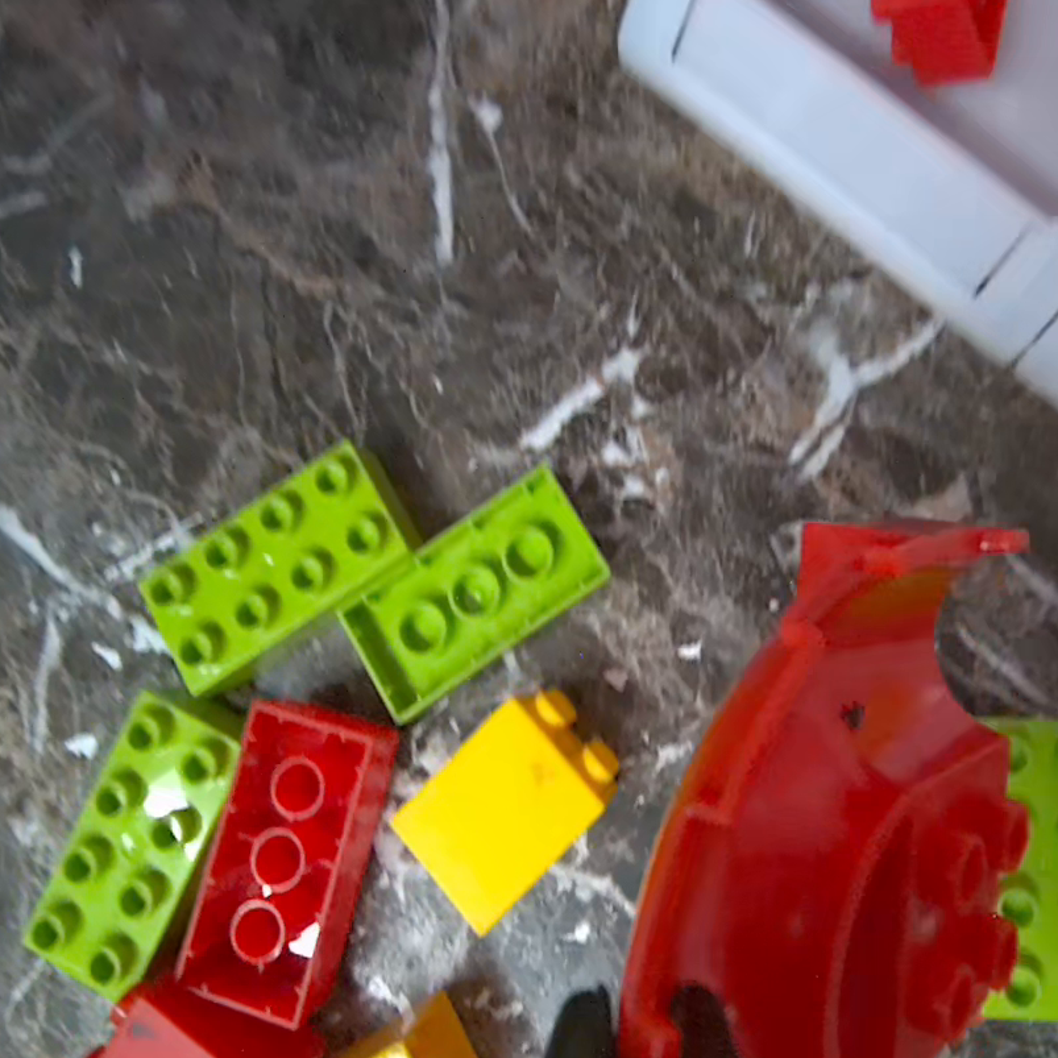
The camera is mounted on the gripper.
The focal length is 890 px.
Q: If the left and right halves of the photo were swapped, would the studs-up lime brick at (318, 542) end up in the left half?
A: no
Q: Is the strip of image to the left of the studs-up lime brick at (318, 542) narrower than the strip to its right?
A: yes
